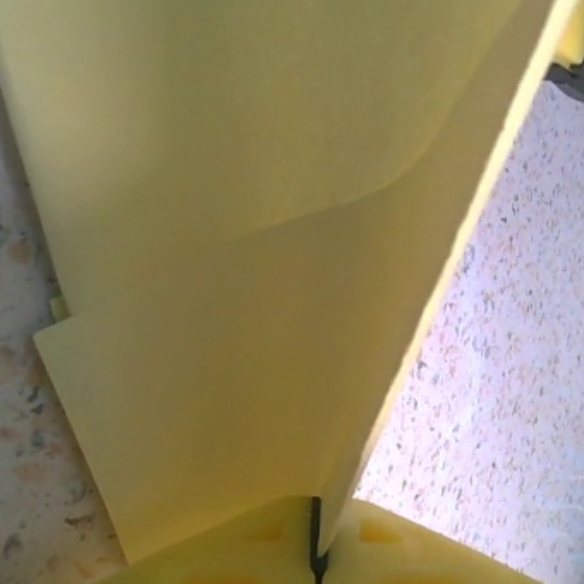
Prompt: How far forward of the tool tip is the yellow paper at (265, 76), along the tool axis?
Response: 1.4 centimetres

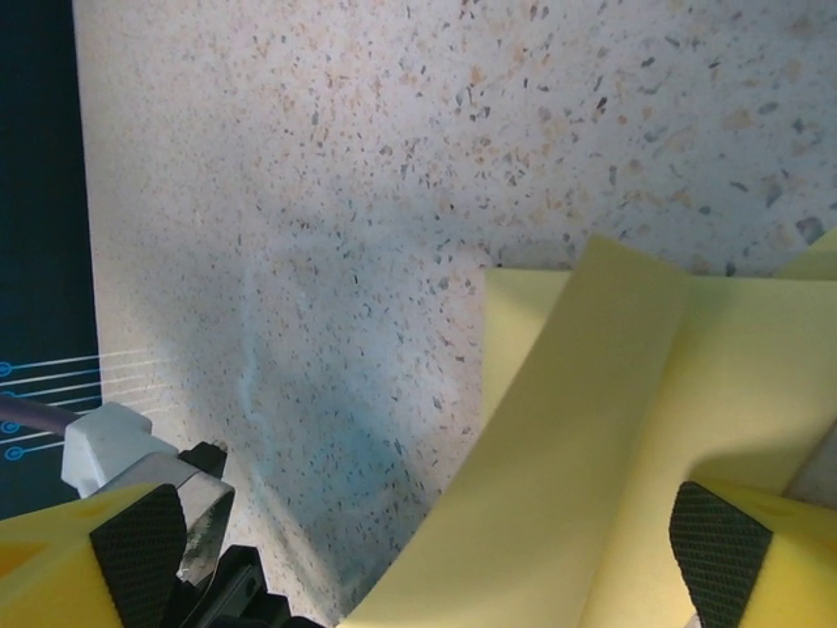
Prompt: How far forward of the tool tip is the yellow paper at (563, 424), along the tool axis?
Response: 0.6 centimetres

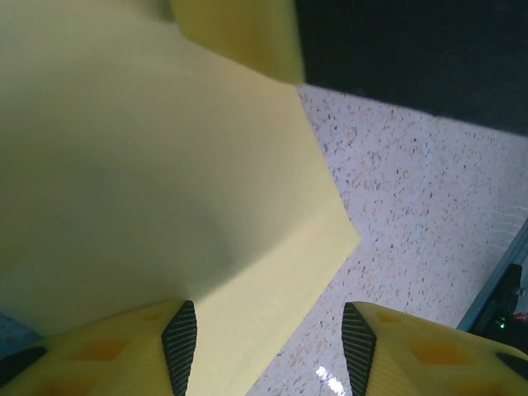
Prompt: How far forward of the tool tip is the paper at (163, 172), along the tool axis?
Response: 0.8 centimetres

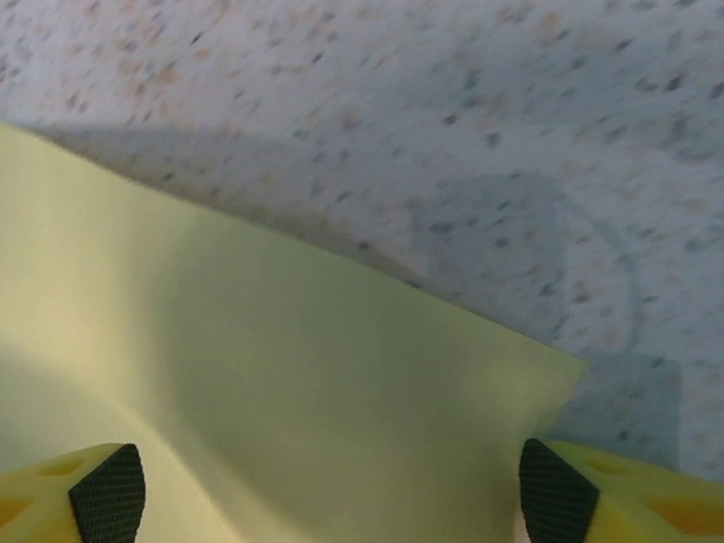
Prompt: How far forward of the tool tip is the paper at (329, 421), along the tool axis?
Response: 1.3 centimetres

